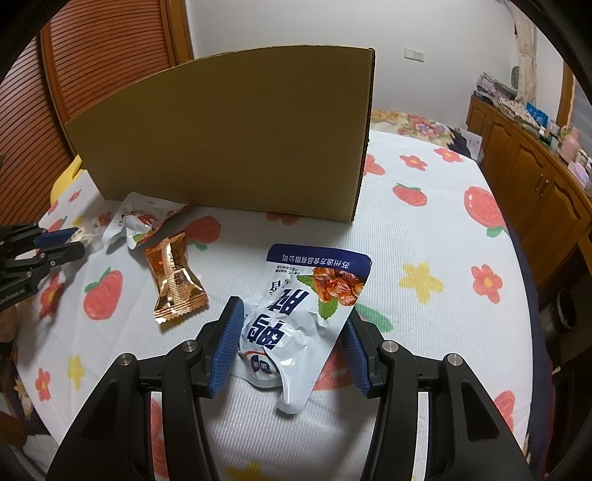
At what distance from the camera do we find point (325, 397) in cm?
9.5

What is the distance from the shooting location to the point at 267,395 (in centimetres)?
9.7

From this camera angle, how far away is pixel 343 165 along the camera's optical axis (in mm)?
130

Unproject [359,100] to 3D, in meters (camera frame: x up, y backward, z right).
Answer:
(0.074, -0.096, 0.036)

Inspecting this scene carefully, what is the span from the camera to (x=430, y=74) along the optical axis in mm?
1214

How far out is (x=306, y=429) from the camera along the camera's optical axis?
85mm

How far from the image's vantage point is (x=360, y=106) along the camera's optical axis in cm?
9.8

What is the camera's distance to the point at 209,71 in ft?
0.309

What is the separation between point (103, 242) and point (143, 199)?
0.200 ft

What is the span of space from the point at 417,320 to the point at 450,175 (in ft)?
0.645

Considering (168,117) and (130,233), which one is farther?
(130,233)

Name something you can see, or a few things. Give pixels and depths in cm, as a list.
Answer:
- blue-white pouch (307, 307): 10.5 cm
- cardboard box (229, 133): 12.8 cm

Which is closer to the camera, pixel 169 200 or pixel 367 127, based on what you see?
pixel 367 127

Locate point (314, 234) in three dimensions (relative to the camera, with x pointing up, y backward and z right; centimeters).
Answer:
(0.8, -16.5, 1.8)

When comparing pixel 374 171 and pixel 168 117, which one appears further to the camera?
pixel 374 171

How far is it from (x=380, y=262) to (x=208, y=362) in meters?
0.122

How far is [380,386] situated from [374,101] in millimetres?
2136

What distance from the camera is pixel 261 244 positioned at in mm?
161
